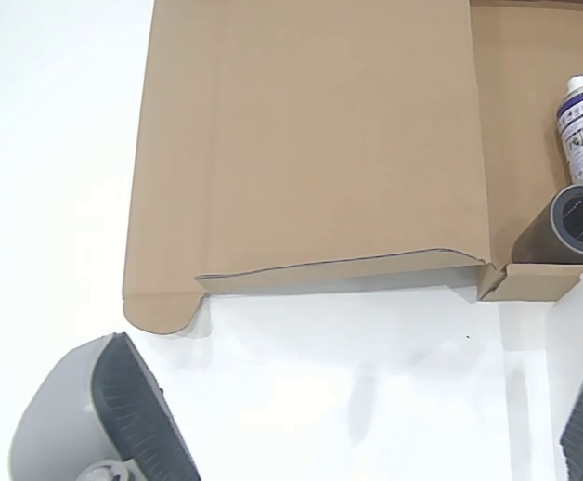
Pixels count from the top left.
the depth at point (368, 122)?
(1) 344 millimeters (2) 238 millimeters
(1)

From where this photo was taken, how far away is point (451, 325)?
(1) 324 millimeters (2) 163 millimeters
(1)

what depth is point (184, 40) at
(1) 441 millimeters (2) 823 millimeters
(1)

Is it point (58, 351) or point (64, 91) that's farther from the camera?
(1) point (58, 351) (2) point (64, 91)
(2)

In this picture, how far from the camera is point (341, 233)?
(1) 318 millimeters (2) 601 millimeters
(1)

